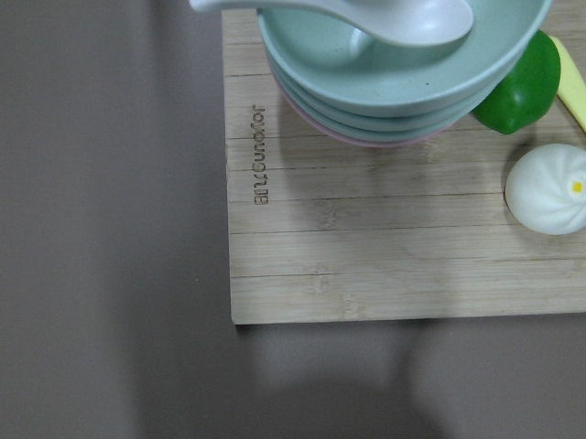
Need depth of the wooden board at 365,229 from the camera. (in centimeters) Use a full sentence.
The wooden board at 365,229 has a depth from the camera of 30 centimeters.
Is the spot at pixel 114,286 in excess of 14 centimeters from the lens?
Yes.
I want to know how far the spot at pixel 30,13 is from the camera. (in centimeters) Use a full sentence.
The spot at pixel 30,13 lies at roughly 32 centimeters from the camera.
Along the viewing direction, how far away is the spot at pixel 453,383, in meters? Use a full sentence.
Measured from the camera, the spot at pixel 453,383 is 0.31 meters away.
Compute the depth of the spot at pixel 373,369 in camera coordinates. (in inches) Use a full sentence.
The spot at pixel 373,369 is at a depth of 12 inches.
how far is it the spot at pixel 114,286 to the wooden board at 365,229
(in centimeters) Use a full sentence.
A straight line from the spot at pixel 114,286 to the wooden board at 365,229 would be 19 centimeters long.
